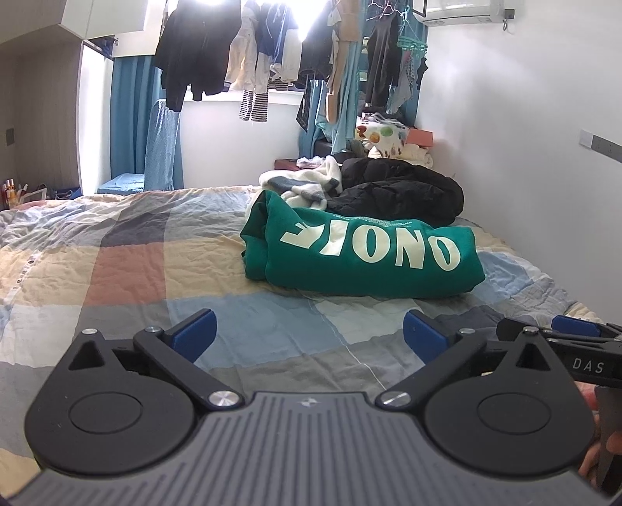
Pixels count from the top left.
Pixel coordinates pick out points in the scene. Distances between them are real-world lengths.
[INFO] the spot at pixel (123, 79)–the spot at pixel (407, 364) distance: 7.9 feet
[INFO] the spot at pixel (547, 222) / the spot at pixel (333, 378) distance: 5.6 feet
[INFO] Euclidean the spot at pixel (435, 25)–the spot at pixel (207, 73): 6.3 feet
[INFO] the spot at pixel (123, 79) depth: 5.1 feet
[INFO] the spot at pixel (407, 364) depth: 1.3 feet
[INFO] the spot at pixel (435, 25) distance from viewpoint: 5.8 feet
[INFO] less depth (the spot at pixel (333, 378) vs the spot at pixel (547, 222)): The spot at pixel (333, 378)
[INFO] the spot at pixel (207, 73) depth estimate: 4.1 feet
